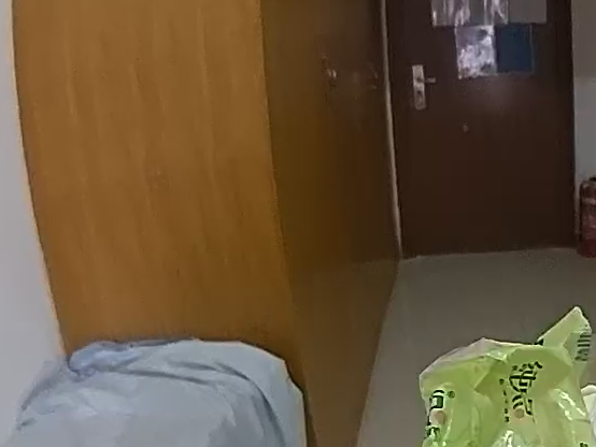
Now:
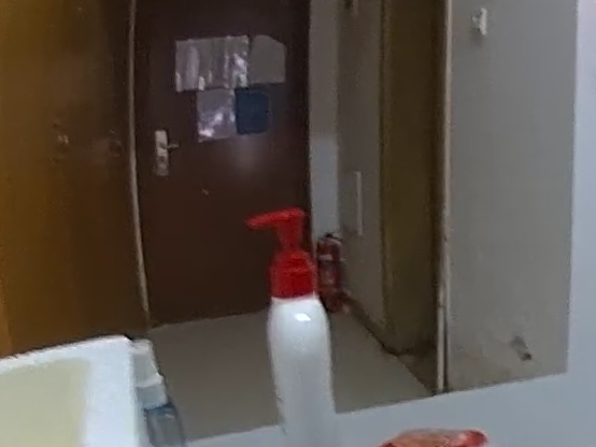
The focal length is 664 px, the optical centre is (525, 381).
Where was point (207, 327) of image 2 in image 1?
[463, 261]
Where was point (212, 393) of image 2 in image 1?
[472, 334]
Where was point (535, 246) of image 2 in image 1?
out of view
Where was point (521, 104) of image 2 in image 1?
out of view
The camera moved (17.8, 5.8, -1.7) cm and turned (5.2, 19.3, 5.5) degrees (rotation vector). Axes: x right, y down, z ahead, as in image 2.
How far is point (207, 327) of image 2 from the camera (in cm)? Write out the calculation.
In image 1: (463, 261)
Lens distortion: too large to triangulate
Depth ≈ 340.4 cm
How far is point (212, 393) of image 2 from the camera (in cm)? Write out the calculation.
In image 1: (472, 334)
Lens distortion: too large to triangulate
Depth ≈ 255.3 cm
